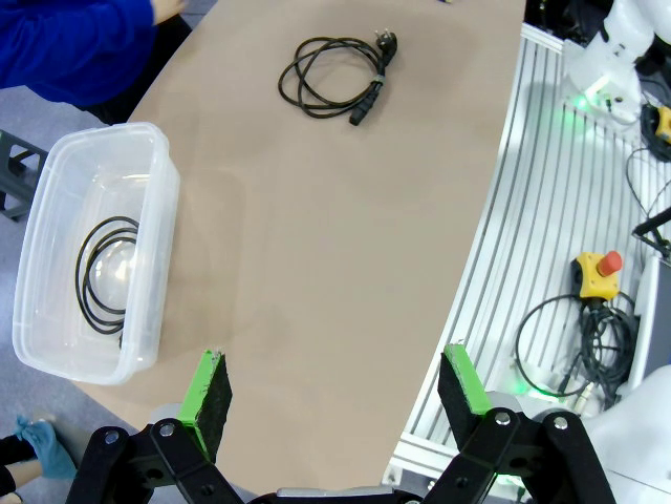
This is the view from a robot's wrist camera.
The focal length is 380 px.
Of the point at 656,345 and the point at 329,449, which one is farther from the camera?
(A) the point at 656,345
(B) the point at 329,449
(A)
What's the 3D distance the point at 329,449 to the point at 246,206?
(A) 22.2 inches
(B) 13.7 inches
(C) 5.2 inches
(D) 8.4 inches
(B)
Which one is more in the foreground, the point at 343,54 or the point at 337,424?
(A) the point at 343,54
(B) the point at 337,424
(B)
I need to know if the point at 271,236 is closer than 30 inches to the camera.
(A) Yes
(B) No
(A)
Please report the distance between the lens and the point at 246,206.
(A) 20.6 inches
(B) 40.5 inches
(A)
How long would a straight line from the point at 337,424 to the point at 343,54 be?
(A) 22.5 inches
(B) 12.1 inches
(A)
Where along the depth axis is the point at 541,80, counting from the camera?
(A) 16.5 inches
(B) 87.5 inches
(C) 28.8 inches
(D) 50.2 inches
(C)
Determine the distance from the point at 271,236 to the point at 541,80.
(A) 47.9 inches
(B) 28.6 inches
(B)
